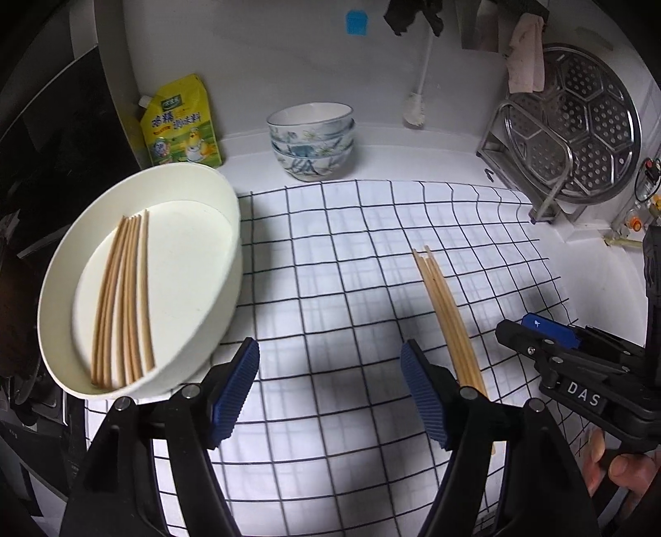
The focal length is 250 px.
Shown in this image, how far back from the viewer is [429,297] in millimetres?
263

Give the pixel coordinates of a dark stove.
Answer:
(41,165)

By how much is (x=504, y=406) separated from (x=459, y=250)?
0.894 feet

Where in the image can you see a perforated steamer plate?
[578, 124]

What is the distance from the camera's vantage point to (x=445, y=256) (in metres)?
0.296

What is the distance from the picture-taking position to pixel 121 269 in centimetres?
23.0

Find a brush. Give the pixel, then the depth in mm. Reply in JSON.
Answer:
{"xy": [415, 108], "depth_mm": 361}

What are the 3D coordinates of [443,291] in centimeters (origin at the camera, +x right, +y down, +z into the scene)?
(12.7, 1.6, 26.5)

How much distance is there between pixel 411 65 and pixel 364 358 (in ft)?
1.491

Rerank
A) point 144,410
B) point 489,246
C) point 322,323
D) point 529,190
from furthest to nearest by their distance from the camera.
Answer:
point 529,190, point 489,246, point 322,323, point 144,410

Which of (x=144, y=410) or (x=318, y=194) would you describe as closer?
(x=144, y=410)

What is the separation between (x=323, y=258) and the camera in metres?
0.284

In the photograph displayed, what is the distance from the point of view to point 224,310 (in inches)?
7.50

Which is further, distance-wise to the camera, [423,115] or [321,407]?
[423,115]

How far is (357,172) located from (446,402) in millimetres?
369

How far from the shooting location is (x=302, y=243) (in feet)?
0.957

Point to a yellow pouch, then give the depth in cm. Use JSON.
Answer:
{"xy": [182, 124], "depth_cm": 30.6}

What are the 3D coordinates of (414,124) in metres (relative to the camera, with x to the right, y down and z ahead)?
(0.162, -0.293, 0.407)

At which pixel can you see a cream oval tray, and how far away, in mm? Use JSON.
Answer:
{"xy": [198, 194], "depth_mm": 282}

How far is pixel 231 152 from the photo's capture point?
38.7 cm

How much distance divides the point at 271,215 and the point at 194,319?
161mm

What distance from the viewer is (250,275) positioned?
0.269 m
